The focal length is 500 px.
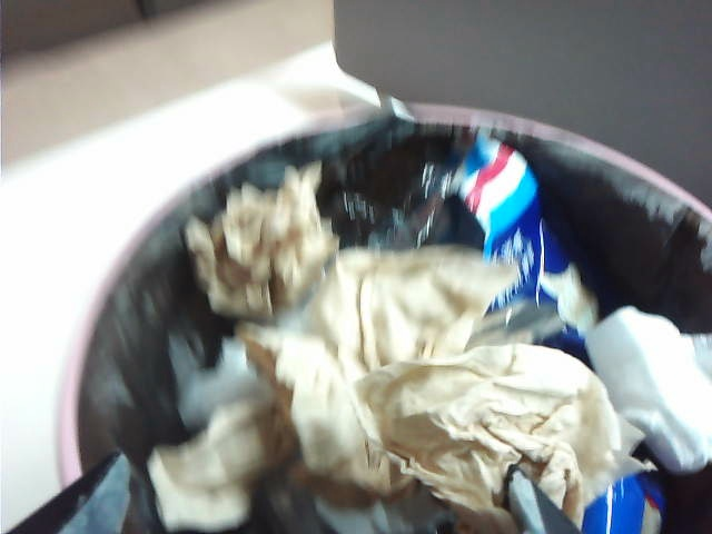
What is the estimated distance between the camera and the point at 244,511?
137mm

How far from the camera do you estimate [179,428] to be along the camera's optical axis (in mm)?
158

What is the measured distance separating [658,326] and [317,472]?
0.119 meters

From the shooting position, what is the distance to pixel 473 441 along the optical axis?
0.405 feet

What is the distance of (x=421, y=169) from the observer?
252 millimetres

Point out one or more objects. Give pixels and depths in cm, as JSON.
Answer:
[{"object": "paper", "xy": [488, 417], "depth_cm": 12.6}]

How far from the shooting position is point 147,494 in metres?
0.130

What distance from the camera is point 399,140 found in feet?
0.814

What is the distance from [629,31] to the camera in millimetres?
471

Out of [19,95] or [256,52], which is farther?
[256,52]

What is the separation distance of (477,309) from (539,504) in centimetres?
7.6

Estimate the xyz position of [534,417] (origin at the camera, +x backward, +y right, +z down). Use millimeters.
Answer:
(-131, 44, 39)

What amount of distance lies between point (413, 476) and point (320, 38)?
2.816 meters

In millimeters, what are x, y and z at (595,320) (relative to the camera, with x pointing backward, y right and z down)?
(-221, 101, 24)

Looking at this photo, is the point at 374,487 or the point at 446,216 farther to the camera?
the point at 446,216

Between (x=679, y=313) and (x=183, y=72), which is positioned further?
(x=183, y=72)

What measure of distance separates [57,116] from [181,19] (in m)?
1.049

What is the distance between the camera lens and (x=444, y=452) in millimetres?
125
